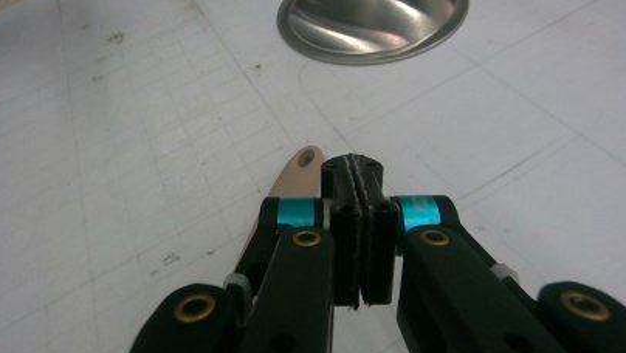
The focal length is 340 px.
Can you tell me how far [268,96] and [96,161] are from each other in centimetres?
11.8

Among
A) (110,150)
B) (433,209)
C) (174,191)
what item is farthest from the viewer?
(110,150)

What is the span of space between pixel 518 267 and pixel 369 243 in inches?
3.85

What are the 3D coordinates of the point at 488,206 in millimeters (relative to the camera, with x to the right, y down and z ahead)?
(80, 14, 153)

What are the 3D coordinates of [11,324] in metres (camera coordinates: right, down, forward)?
(-0.144, 0.071, 0.162)

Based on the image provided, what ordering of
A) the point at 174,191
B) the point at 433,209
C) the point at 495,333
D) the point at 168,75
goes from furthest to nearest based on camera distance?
the point at 168,75 > the point at 174,191 > the point at 433,209 > the point at 495,333

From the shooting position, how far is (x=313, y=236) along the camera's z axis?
0.068m

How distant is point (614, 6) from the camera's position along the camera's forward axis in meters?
0.213

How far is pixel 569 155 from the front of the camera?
16.0 centimetres

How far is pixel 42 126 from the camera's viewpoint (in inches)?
9.74

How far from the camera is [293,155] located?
191 millimetres

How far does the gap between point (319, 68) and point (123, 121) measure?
5.58 inches

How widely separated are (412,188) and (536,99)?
0.294ft

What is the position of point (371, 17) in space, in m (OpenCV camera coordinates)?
(0.042, -0.115, 0.241)

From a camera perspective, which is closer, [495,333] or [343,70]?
[495,333]

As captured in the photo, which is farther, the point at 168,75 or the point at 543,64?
the point at 168,75

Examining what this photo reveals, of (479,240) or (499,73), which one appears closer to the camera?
(479,240)

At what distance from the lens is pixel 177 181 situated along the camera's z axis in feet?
0.638

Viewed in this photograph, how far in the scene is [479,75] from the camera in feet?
0.658

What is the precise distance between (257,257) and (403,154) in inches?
4.93

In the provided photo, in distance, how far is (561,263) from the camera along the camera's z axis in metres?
0.134

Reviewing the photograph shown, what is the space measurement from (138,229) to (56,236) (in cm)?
5.1

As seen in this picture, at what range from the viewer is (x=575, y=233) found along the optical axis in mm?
140
